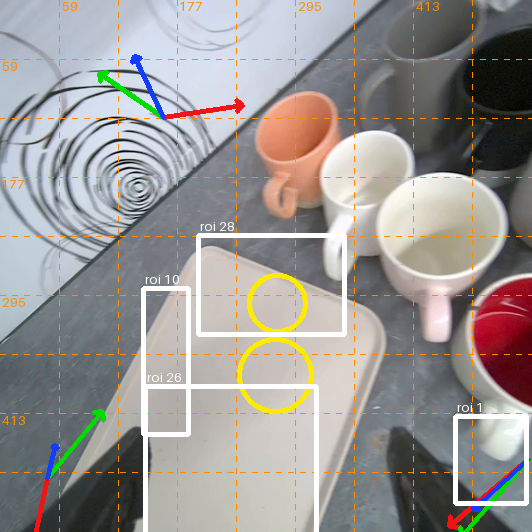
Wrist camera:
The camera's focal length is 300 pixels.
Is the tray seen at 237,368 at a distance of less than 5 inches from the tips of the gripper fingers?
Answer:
no
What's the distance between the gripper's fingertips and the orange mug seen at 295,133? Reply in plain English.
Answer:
My estimate: 13.3 inches.
